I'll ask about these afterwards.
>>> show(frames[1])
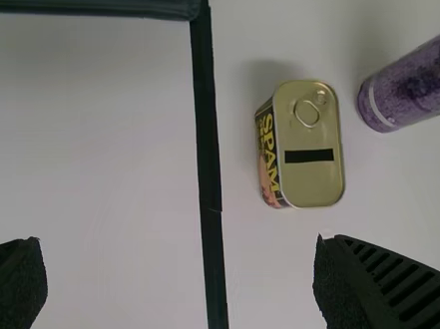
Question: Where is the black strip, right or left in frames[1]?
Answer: right

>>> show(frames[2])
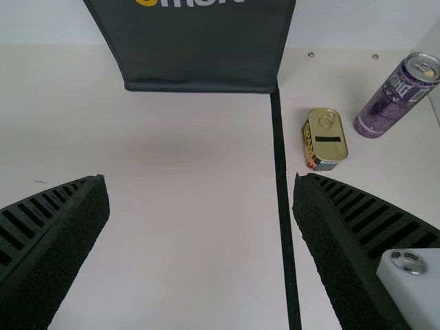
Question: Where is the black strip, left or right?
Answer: right

